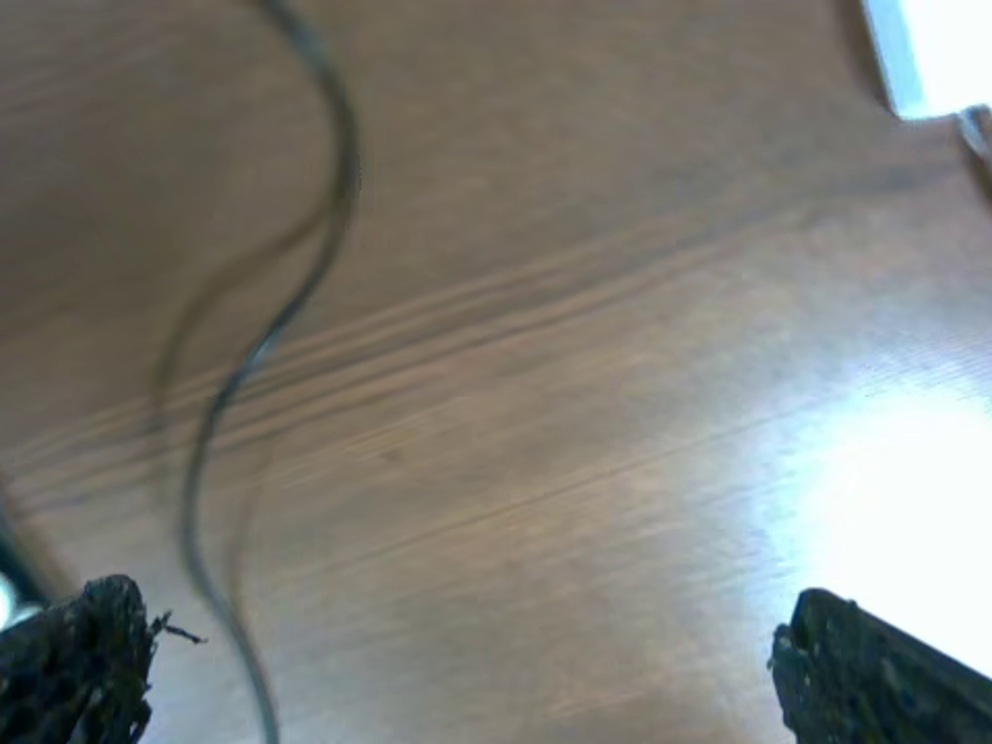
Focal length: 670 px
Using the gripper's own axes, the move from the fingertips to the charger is 7.0 inches right, 3.0 inches up and 7.8 inches forward.
